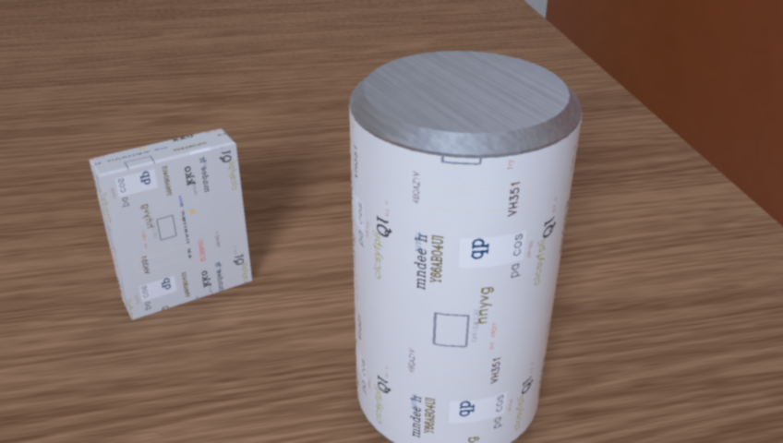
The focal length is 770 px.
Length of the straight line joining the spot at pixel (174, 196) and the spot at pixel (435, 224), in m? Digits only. 0.136
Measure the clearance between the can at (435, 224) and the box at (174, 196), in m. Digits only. 0.074
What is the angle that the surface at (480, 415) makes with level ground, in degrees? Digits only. 90
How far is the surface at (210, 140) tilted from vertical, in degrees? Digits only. 90
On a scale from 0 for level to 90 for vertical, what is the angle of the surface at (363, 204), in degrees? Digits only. 90
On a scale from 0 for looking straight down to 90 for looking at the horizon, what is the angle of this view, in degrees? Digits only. 57
